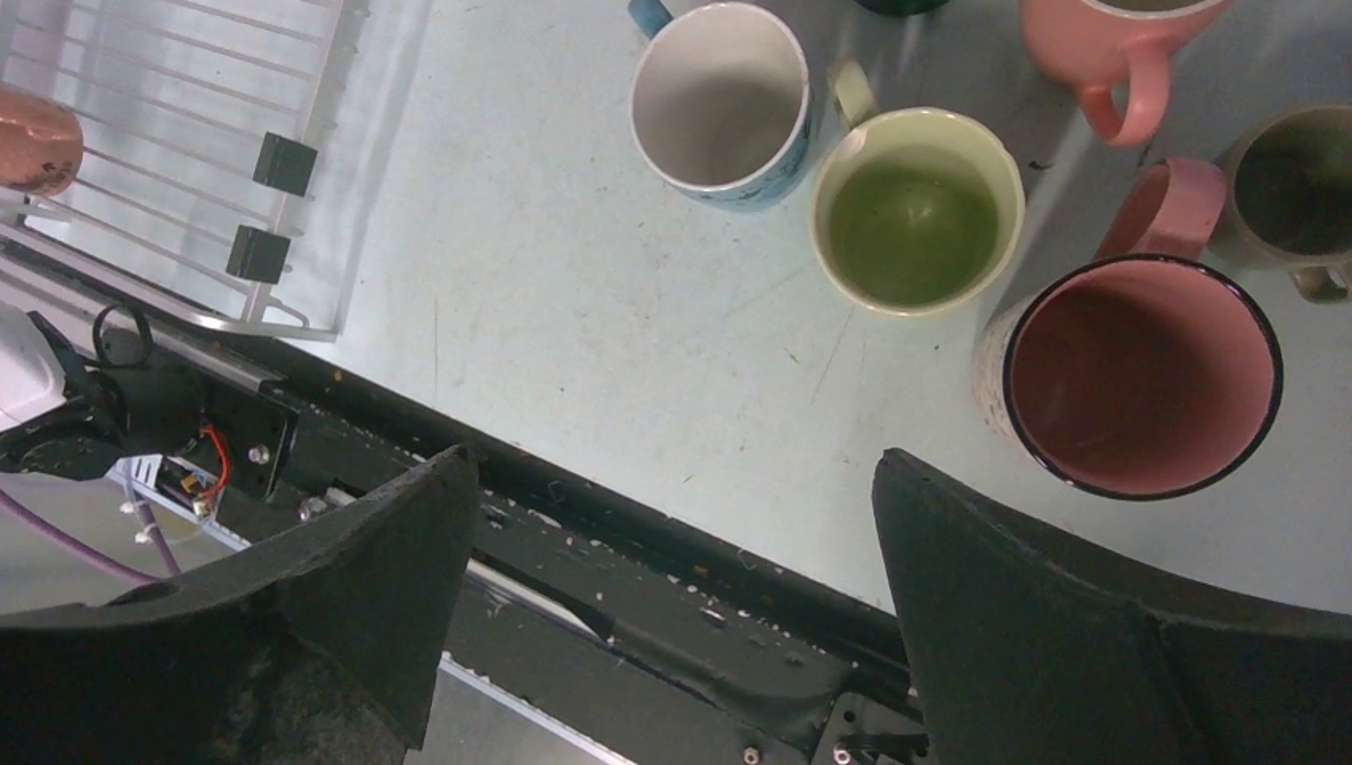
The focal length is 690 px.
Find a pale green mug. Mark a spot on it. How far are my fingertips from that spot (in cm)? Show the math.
Where the fingertips would meet: at (674, 461), depth ≈ 14.9 cm
Pale green mug: at (917, 200), depth ≈ 36.4 cm
Ahead = object depth - fingertip depth = 36.4 - 14.9 = 21.5 cm
Right of the fingertips ≈ 12.7 cm
Down from the fingertips ≈ -11.4 cm
Straight-line distance = √(ahead² + right² + down²) = √(21.5² + 12.7² + (-11.4)²) = 27.4 cm
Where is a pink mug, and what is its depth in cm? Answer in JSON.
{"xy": [1129, 365], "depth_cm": 33.8}
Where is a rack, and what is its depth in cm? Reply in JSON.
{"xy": [195, 80], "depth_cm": 51.6}
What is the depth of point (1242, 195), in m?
0.321
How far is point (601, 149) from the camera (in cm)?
42.4
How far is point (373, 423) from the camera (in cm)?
49.3
